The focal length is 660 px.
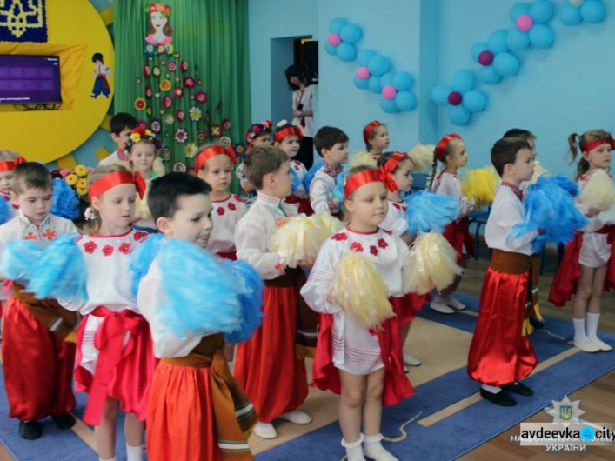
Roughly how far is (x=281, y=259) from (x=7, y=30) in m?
7.24

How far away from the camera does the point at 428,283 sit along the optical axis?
2.86 m

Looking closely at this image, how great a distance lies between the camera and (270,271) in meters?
2.98

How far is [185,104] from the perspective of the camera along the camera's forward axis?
394 inches

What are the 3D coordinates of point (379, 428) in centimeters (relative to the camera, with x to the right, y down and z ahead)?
(34, 93, 309)

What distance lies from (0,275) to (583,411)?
9.50 ft

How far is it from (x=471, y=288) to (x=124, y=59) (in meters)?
6.12

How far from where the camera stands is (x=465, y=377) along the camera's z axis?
395 centimetres

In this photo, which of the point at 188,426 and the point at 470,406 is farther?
the point at 470,406

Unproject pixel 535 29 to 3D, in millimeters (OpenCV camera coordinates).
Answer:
(2300, -2032, 6666)

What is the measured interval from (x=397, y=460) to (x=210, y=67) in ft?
27.4

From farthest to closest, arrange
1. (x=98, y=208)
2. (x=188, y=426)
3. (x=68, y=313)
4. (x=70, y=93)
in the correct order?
(x=70, y=93), (x=68, y=313), (x=98, y=208), (x=188, y=426)

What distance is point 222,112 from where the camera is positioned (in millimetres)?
10446

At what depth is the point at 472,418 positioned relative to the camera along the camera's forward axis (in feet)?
11.1

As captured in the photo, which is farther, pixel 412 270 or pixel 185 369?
pixel 412 270

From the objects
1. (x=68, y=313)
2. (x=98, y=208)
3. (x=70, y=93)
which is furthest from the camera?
(x=70, y=93)

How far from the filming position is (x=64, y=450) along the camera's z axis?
3145 mm

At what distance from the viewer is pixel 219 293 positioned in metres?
2.00

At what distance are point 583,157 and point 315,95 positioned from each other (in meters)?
5.53

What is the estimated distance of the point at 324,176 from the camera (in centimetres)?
478

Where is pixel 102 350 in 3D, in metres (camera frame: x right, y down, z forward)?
(-0.80, 0.47, 2.56)

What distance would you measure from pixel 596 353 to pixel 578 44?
3.58 m

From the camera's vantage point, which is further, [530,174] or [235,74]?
[235,74]
